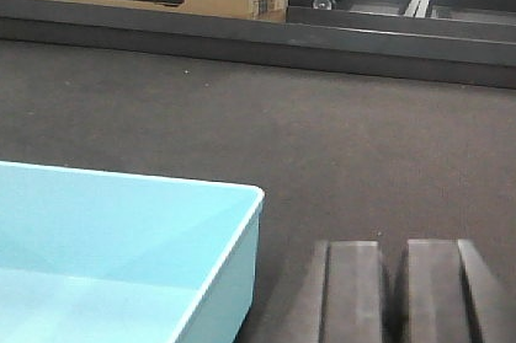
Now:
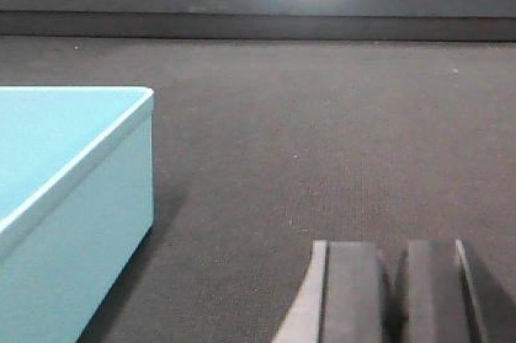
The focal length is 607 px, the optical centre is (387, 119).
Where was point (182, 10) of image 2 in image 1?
[283, 42]
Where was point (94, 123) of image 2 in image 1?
[210, 214]
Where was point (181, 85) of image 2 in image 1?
[279, 128]
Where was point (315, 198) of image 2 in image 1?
hidden
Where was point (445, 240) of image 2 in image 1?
out of view
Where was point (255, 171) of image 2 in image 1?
hidden
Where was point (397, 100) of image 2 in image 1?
[479, 169]
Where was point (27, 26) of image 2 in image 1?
[144, 44]
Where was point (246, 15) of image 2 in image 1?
[341, 50]
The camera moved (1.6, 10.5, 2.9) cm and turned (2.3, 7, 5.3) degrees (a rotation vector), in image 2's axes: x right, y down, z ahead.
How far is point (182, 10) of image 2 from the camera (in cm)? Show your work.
Same point in image 1: (283, 42)
Lens distortion: small
With the camera's turn undone = (283, 42) rotated by (-2.3, -7, -5.3) degrees = (200, 78)
Disparity in y = 78 − 10 = 68 px
Pixels from centre = 78 − 119 = -41 px
Depth = (focal length × move down − pixels from centre × move ahead) ÷ disparity = (607 × 10.5 − (-41) × 2.9) ÷ 68 = (6373.5 − (-118.9)) ÷ 68 = 6492.4 ÷ 68 = 95.5 cm
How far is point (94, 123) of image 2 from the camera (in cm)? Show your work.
Same point in image 1: (210, 214)
Lens distortion: small
With the camera's turn undone = (210, 214) rotated by (-2.3, -7, -5.3) degrees = (136, 264)
Disparity in y = 264 − 123 = 141 px
Pixels from centre = 264 − 119 = 145 px
Depth = (focal length × move down − pixels from centre × move ahead) ÷ disparity = (607 × 10.5 − 145 × 2.9) ÷ 141 = (6373.5 − 420.5) ÷ 141 = 5953 ÷ 141 = 42.2 cm
